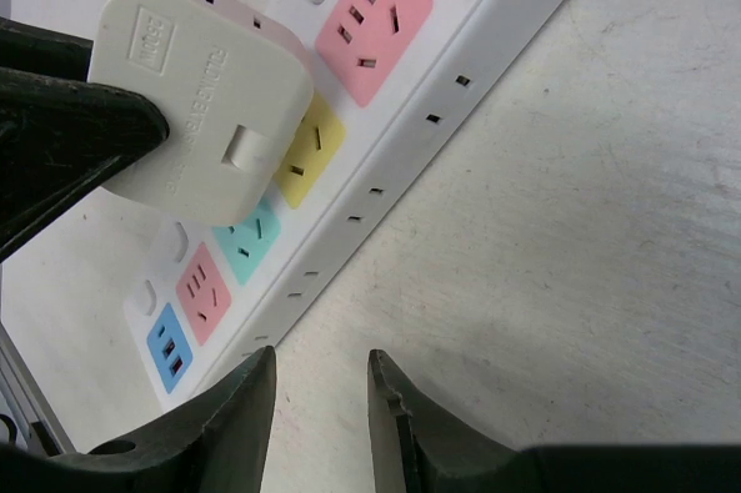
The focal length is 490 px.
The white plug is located 3.4 inches from the end effector's fingertips.
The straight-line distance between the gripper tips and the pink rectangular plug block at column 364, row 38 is 3.9 inches.
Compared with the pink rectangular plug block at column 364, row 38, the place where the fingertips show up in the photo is lower.
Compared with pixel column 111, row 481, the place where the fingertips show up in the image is higher.
